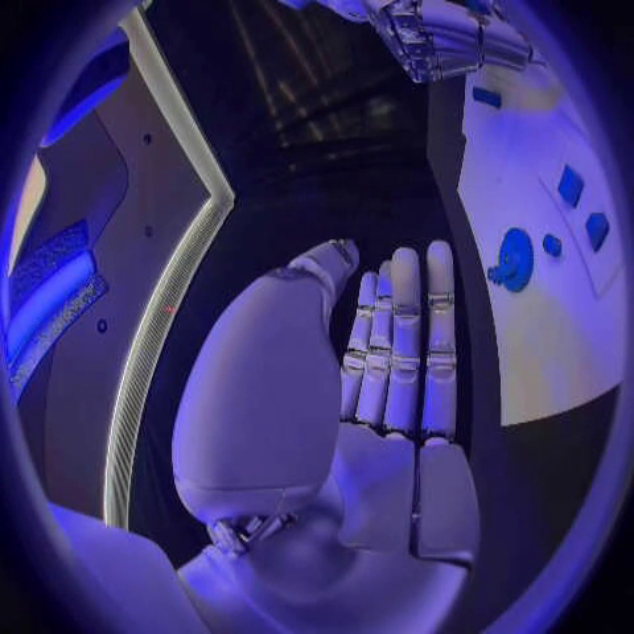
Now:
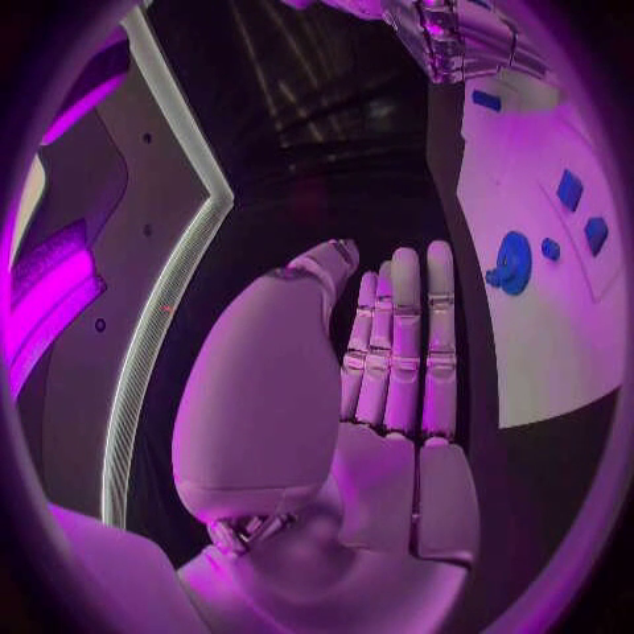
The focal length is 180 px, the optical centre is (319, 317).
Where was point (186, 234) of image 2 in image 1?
[187, 235]
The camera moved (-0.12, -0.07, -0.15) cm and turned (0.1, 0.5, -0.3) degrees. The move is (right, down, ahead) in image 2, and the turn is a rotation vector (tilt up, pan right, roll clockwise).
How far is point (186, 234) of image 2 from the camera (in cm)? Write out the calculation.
In image 1: (187, 235)
Lens distortion: too large to triangulate
Depth by eye: about 128.3 cm
